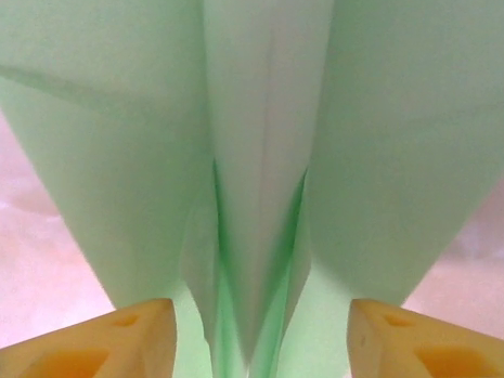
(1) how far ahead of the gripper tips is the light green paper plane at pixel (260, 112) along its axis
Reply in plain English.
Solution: Still 2.6 cm.
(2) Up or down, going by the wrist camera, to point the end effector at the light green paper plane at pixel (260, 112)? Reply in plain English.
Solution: Up, toward the light green paper plane at pixel (260, 112).
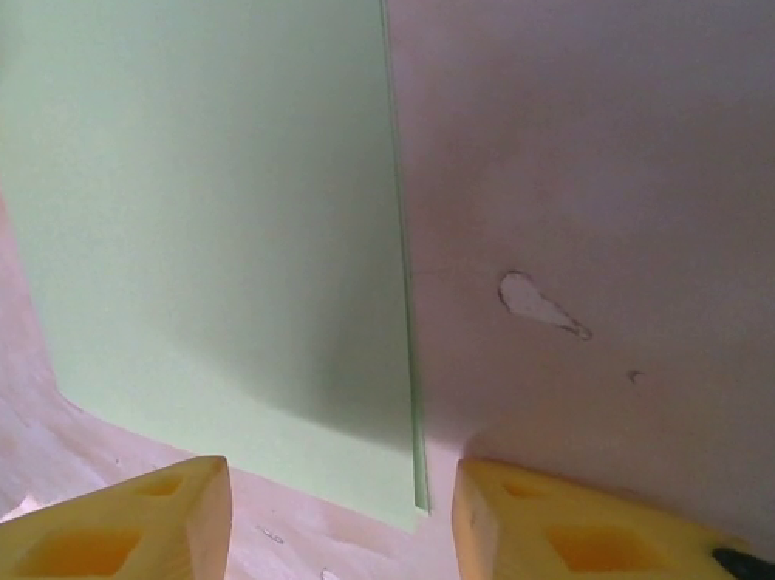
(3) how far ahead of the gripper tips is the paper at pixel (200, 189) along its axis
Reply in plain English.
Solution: Still 2.4 cm.
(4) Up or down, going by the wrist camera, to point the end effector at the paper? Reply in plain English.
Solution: Up, toward the paper.
